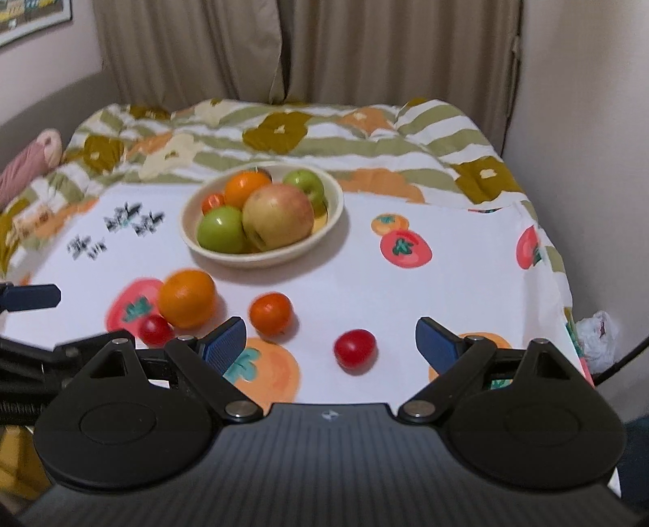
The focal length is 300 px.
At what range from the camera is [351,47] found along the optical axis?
1.100m

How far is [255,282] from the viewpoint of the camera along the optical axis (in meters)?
0.297

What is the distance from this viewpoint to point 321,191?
350 mm

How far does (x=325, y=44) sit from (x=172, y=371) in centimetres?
137.4

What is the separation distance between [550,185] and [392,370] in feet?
3.261

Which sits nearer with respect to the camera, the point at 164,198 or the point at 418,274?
the point at 418,274

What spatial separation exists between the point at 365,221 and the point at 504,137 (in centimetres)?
122.5

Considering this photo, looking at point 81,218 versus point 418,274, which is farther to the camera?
point 81,218

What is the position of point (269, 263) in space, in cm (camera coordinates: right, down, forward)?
(-5.8, 1.4, 29.4)

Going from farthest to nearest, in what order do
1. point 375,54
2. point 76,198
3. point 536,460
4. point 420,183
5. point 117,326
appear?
point 375,54 → point 76,198 → point 420,183 → point 117,326 → point 536,460

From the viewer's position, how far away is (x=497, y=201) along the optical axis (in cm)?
64.9

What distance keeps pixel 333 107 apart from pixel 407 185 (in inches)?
28.39

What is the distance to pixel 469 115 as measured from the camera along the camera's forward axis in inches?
47.62

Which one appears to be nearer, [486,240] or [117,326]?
[117,326]

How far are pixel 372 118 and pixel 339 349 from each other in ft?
3.418

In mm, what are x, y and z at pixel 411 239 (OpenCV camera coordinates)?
(96, -11, 340)

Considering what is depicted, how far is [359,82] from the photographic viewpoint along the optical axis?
3.967 ft

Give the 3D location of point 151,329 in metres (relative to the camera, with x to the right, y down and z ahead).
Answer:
(-0.157, 0.071, 0.227)

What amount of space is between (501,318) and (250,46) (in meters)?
1.296

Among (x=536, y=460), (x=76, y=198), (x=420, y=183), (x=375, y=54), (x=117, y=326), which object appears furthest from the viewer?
(x=375, y=54)

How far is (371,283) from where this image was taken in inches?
11.61

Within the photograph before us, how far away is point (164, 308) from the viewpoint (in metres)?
0.232

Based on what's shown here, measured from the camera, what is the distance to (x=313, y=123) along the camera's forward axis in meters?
0.926
